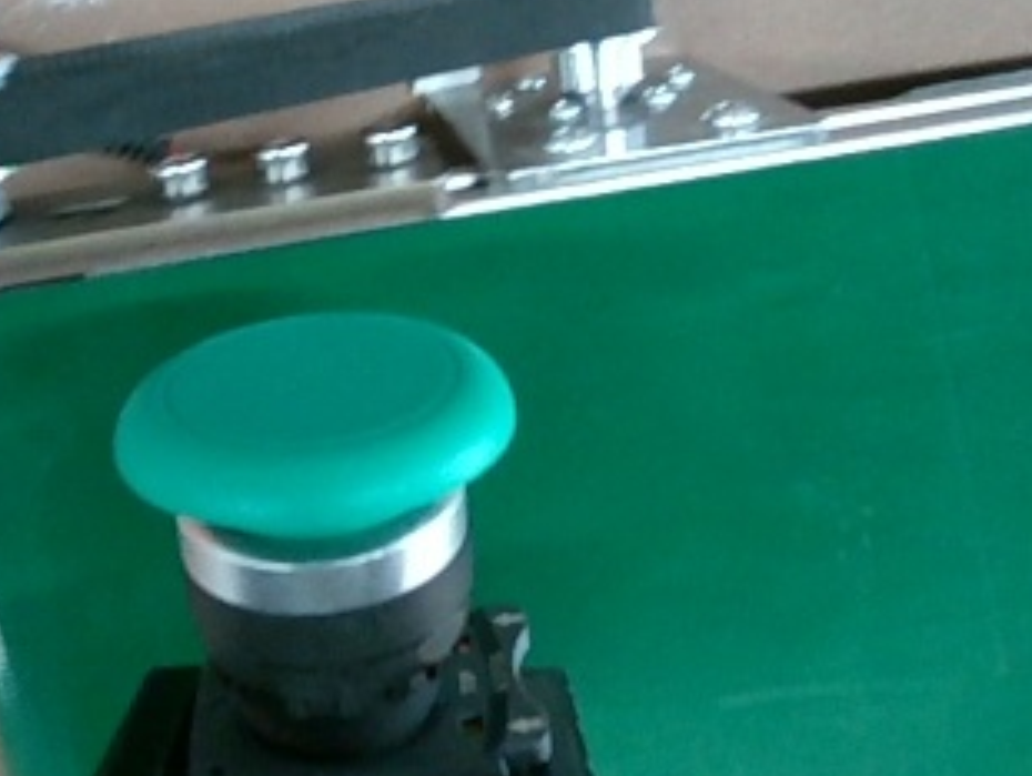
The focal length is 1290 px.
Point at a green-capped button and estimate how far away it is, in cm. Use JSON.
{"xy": [321, 424], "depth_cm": 11.9}
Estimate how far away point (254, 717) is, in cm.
12.6
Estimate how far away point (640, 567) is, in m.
0.195
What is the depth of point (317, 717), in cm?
12.2
